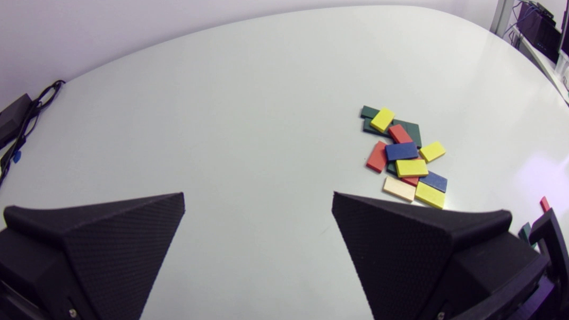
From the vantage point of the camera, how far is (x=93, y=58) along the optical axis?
436 millimetres

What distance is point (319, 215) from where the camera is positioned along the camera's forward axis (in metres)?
0.245

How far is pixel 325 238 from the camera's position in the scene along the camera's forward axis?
9.11 inches

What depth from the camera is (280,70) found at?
391mm

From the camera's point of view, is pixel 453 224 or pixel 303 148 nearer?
pixel 453 224

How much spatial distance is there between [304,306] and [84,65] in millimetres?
704

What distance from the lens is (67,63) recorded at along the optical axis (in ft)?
1.319

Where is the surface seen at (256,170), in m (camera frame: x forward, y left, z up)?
(0.278, 0.033, -0.012)

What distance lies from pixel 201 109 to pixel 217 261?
0.222 meters

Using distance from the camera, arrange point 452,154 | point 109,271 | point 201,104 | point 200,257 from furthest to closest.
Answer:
point 201,104 → point 452,154 → point 200,257 → point 109,271

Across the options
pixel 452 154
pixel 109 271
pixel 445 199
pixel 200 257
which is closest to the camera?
pixel 109 271

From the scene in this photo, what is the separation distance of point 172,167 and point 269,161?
0.123m

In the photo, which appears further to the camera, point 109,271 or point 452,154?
point 452,154

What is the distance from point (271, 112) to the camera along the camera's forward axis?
332 millimetres

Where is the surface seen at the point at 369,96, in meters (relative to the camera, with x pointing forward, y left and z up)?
(0.350, -0.134, 0.095)

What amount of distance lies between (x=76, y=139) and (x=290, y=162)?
373 millimetres

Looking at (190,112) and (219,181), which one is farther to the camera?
(190,112)

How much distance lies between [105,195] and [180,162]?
11.7 cm

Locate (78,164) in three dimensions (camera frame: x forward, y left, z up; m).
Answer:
(0.280, 0.324, -0.016)

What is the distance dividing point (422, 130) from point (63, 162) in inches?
22.64

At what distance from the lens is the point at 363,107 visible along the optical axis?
0.326 metres

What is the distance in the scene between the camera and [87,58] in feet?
1.403

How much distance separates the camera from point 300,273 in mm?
211
